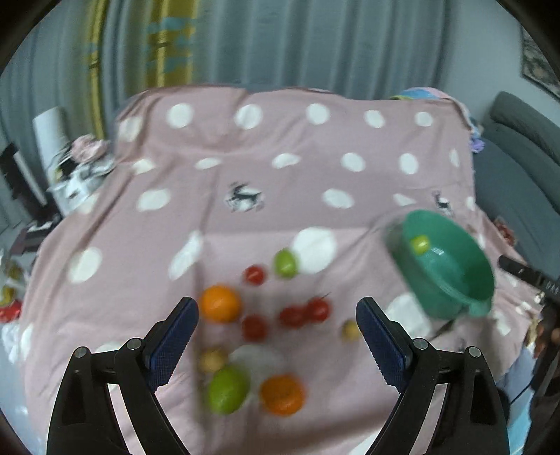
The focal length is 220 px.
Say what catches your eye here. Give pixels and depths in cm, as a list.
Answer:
- orange (282, 394): 15.3 cm
- green fruit (228, 390): 15.2 cm
- pink dotted cloth (266, 175): 48.5 cm

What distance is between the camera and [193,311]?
10.0 cm

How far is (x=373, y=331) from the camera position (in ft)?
0.275

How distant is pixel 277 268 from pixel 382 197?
35.8 cm

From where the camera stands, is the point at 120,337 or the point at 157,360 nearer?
the point at 157,360

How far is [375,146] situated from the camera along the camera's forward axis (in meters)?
0.573

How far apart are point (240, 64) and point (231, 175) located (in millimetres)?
665

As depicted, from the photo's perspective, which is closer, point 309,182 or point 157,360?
point 157,360

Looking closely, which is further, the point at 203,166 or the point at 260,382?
the point at 203,166

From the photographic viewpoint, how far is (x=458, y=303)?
19.7 cm

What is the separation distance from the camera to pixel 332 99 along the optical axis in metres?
0.551

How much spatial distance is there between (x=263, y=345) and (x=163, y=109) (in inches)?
23.53

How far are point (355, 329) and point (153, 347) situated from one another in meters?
0.218

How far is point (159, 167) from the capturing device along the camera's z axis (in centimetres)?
45.6

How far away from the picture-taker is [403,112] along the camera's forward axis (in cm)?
55.3

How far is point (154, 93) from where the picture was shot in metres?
0.417

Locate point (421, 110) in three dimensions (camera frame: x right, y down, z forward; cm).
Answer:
(49.9, -45.1, 52.9)

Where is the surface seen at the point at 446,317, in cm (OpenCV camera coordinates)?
(24.3, 11.3, 22.7)
